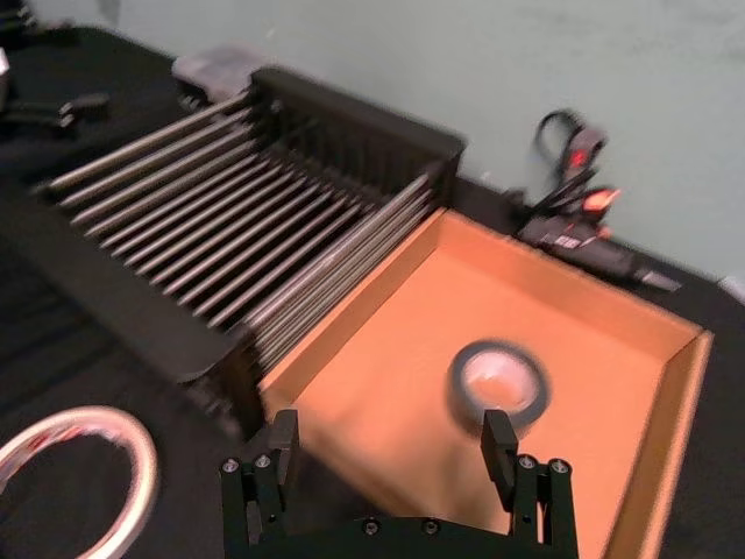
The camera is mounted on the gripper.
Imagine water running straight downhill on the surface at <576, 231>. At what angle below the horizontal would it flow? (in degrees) 48°
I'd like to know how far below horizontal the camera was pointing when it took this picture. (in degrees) 46°
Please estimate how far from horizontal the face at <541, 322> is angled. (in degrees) 0°
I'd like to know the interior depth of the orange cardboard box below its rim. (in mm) 39 mm
